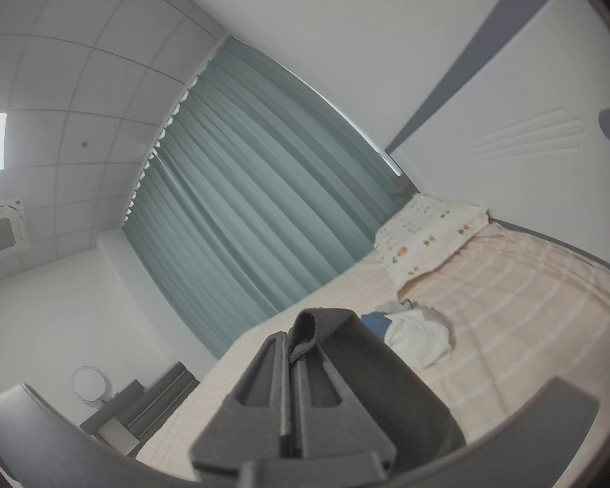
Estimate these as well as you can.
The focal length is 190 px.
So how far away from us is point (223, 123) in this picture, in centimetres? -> 158cm
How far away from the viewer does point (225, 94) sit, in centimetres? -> 149cm
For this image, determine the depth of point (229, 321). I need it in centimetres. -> 225cm
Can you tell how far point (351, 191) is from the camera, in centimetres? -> 152cm
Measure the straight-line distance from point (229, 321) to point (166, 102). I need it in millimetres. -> 2761mm
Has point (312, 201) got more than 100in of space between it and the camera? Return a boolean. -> False
